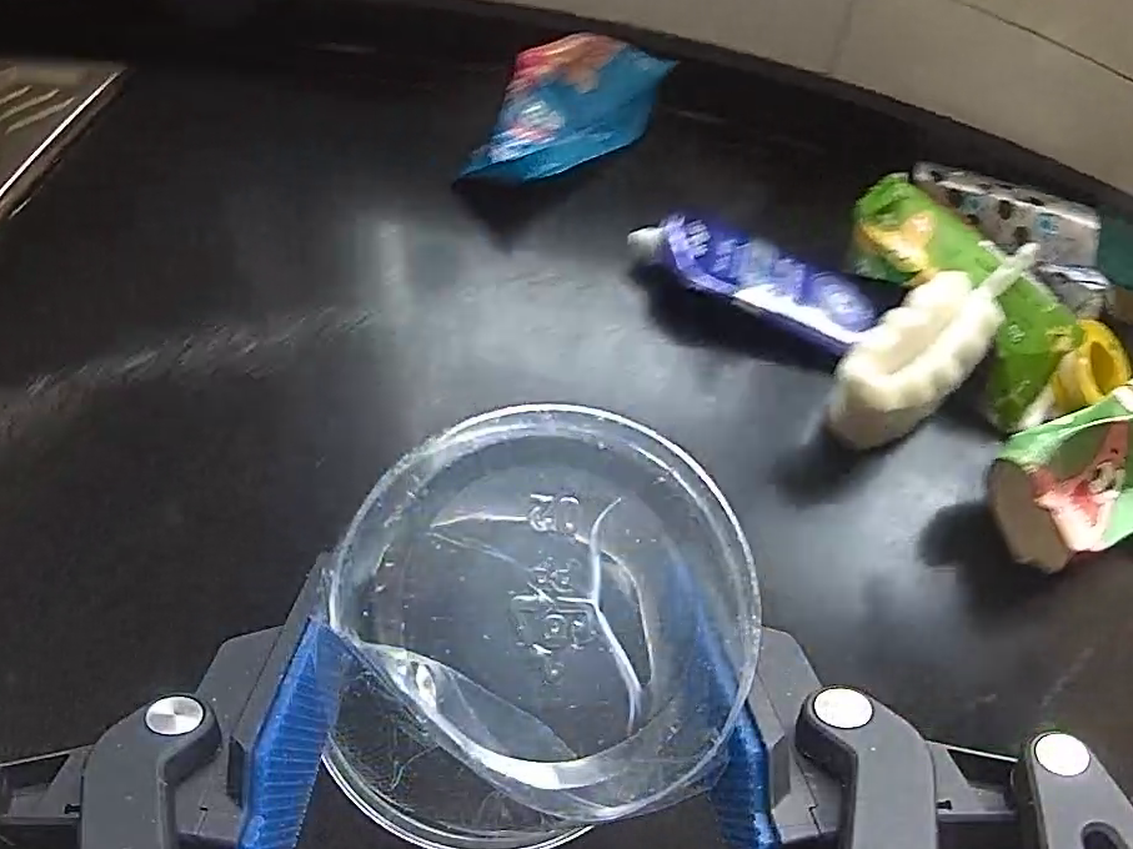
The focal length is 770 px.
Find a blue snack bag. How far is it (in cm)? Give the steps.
Position in the image: (560, 107)
Opposite edges: (506, 90), (623, 149)
Span in pixels = sqrt((623 - 506)**2 + (149 - 90)**2) = 131 px
True span ~ 6.4 cm
Distance = focal length * true span / span in pixels = 770 * 6.4 / 131 = 37.6 cm
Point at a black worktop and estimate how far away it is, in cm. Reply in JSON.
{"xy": [197, 513], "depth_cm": 24.5}
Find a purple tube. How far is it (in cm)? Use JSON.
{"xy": [760, 290], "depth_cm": 29.2}
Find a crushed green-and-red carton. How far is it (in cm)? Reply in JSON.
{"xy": [1121, 470], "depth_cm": 21.9}
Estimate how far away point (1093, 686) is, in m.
0.193
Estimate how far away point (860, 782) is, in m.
0.064
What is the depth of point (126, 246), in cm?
32.3
